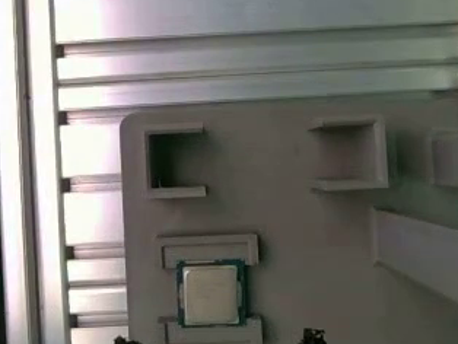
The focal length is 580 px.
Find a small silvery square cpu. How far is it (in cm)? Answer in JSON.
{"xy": [210, 286], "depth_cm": 31.9}
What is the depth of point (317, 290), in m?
0.333
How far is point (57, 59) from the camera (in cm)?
34.8
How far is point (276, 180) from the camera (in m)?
0.335
